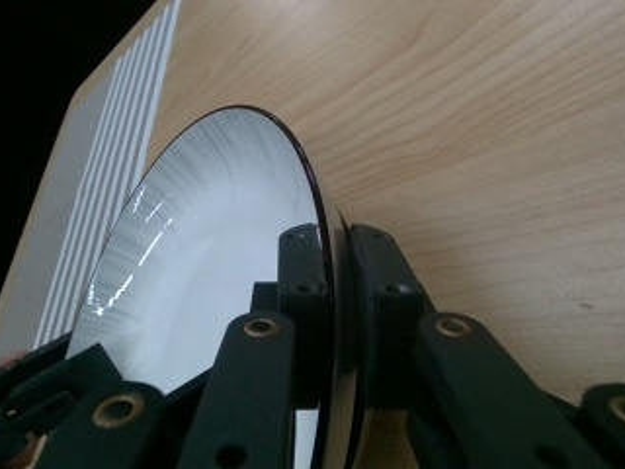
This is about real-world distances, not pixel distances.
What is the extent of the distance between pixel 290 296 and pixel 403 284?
2.1cm

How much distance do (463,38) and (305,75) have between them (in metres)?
0.096

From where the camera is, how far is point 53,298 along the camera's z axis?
39.5 centimetres

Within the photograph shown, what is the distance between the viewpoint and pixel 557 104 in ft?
0.469

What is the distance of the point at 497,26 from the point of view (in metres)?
0.171

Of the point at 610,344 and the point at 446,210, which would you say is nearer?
the point at 610,344

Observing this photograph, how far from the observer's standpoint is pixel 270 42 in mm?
292

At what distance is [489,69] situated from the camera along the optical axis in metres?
0.165

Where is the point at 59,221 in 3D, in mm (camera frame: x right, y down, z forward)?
(-290, -15, 475)

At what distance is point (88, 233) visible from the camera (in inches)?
15.53

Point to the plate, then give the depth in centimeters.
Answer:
(208, 255), 19.9 centimeters

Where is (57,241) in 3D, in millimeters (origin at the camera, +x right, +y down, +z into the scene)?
(-278, 7, 452)

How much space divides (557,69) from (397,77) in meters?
0.069

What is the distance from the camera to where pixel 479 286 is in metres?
0.138

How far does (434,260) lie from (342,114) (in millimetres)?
97

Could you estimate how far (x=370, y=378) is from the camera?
78mm

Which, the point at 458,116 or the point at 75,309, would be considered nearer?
the point at 458,116

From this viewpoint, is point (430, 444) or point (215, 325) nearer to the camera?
point (430, 444)
